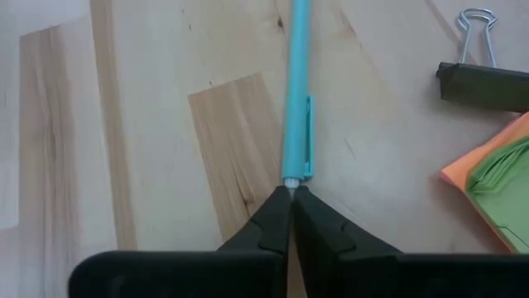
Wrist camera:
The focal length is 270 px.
<question>I need the approach-axis distance from the fingertips to the pen seen at (x=298, y=145). Roughly is fine. Use a full sentence.</question>
<answer>Ignoring sideways offset, the pen seen at (x=298, y=145) is ahead of the fingertips along the tool axis by 0.01 m.</answer>
<question>What's the depth of the binder clip seen at (x=491, y=87) in this frame? Roughly is fine. Use a full sentence.</question>
<answer>The binder clip seen at (x=491, y=87) has a depth from the camera of 0.11 m.</answer>
<question>Homework: in the wrist camera image, how far above or below the gripper axis is the pen seen at (x=298, y=145)? Roughly is fine. Use a full sentence.</question>
<answer>In the tool frame, the up-or-down offset from the tool line to the pen seen at (x=298, y=145) is 0.02 m up.</answer>
<question>Before grasping, in my camera's picture, do I need to go up or down to point straight at the binder clip seen at (x=491, y=87)? Use a full sentence.</question>
<answer>To be aimed dead at the binder clip seen at (x=491, y=87), I should move in my camera view up.</answer>
